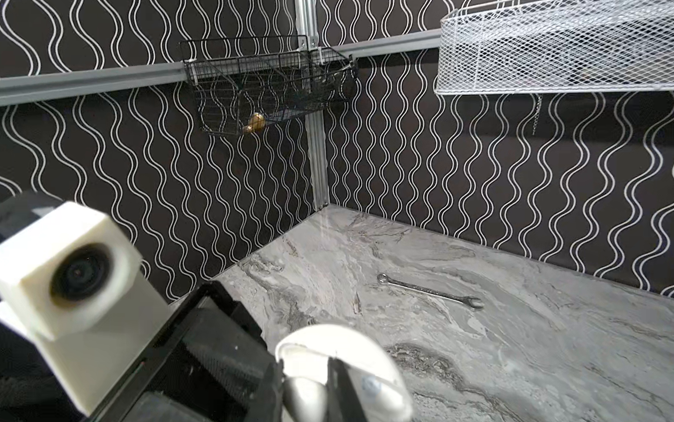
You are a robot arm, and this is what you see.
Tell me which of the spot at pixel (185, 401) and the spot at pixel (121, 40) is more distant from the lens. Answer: spot at pixel (121, 40)
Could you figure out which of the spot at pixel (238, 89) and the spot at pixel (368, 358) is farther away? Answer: spot at pixel (238, 89)
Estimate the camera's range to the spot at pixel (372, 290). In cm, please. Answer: 55.8
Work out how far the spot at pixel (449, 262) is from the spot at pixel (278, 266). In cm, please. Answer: 35.9
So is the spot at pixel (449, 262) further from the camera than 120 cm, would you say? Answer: no
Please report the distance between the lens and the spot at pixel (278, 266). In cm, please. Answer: 63.5
